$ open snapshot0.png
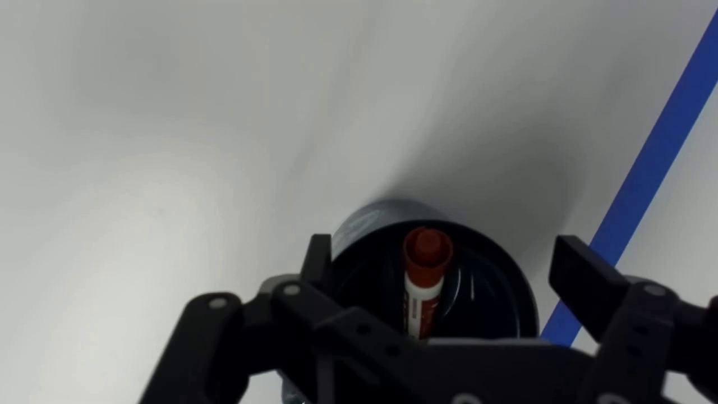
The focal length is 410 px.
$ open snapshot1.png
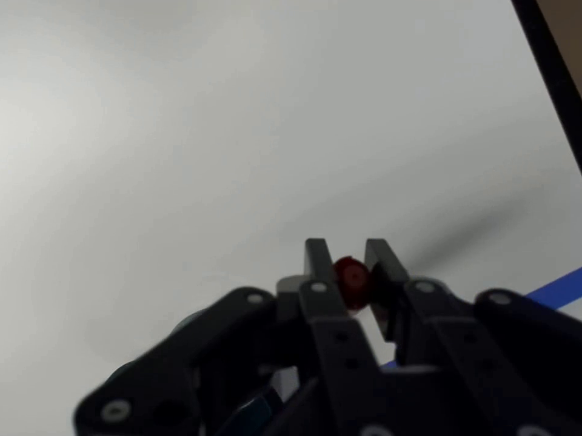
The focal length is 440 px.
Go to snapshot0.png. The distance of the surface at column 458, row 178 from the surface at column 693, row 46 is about 17.1 centimeters.
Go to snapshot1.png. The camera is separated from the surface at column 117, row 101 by 32.1 centimeters.
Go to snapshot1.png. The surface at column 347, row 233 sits 35.4 centimeters from the camera.
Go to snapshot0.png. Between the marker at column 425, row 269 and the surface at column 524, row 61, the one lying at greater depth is the surface at column 524, row 61.
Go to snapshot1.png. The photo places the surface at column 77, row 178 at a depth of 33.1 centimeters.
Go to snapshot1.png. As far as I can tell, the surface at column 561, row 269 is 37.1 centimeters from the camera.
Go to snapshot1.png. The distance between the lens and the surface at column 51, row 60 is 31.1 centimeters.
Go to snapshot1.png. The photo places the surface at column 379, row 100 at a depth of 33.4 centimeters.
